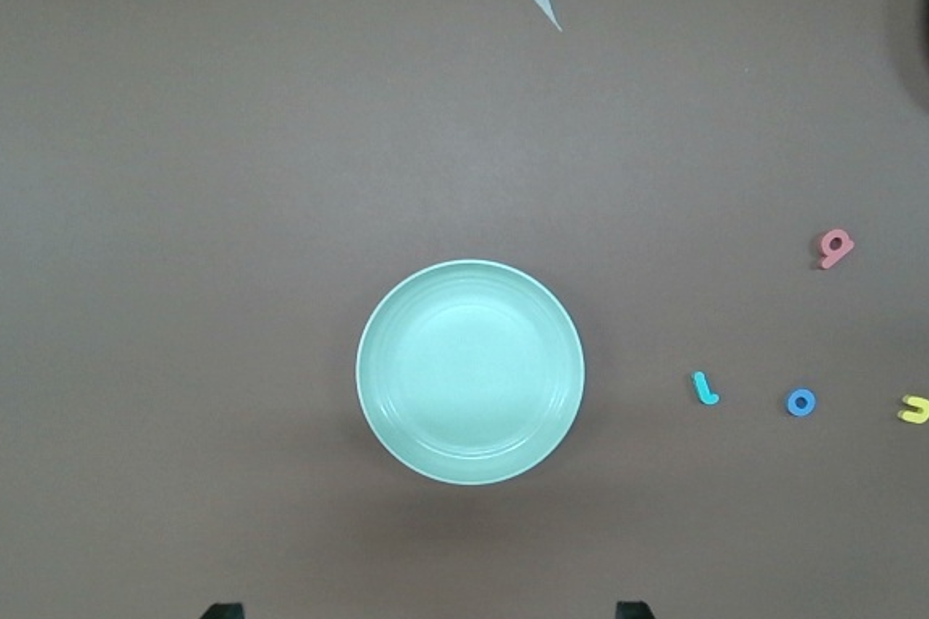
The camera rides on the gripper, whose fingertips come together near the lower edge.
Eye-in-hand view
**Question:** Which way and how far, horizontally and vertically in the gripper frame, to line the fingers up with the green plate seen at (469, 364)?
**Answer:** right 0.007 m / up 0.040 m

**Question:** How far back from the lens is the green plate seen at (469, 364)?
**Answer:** about 0.563 m

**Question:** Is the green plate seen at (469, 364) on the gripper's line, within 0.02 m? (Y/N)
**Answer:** N

